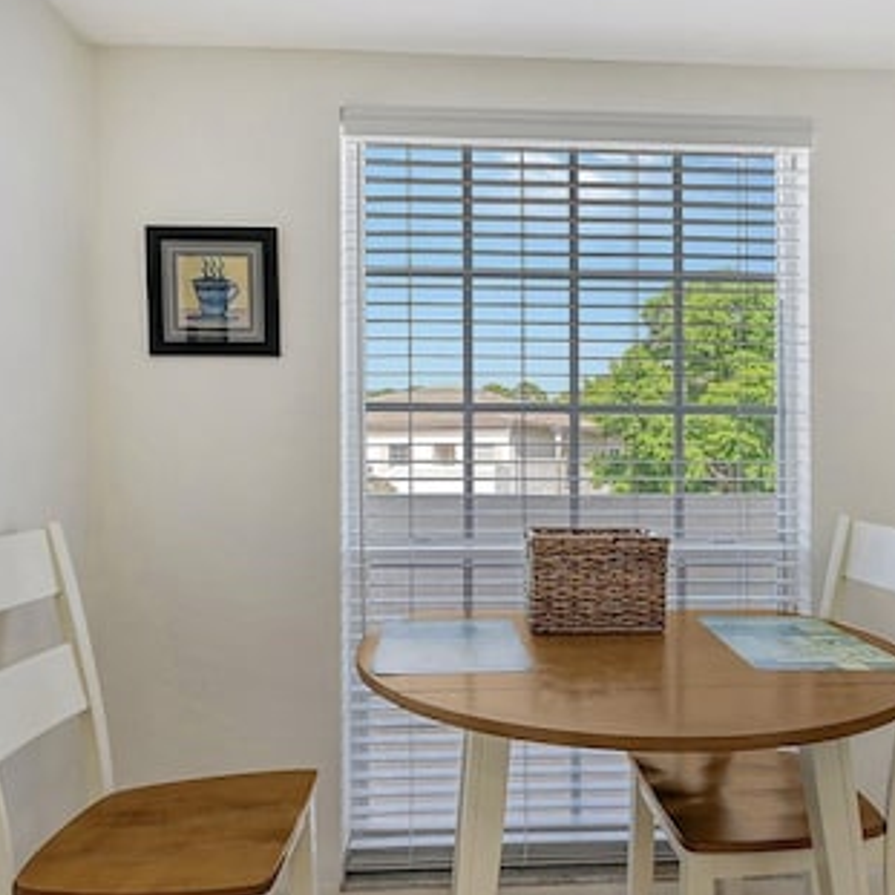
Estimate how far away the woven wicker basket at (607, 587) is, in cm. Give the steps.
Endpoints: (526, 580), (667, 580)
Real size ≈ 28.0 cm
Apparent size = 667 − 526 = 141 px
Focal length ≈ 890 px
Distance from the camera = focal length × real size / apparent size = 890 × 28.0 / 141 = 176.7 cm
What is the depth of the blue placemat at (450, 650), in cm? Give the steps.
Endpoints: (370, 658), (530, 655)
Real size ≈ 28.8 cm
Apparent size = √((530 − 370)² + (658 − 655)²) = 160 px
Distance from the camera = focal length × real size / apparent size = 890 × 28.8 / 160 = 160.2 cm
